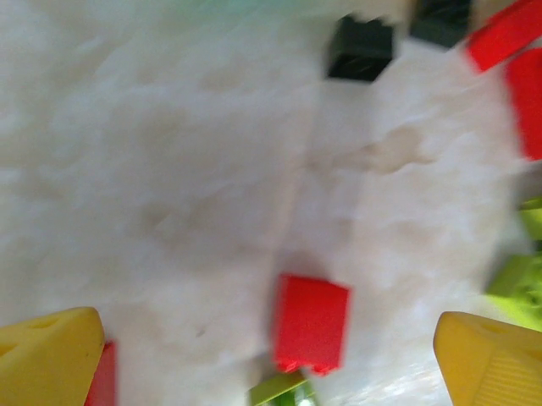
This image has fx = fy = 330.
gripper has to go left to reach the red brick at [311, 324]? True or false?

False.

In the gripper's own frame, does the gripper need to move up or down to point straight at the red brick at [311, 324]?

Go down.

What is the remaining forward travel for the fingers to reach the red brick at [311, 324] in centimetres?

Looks like 4.5 centimetres.

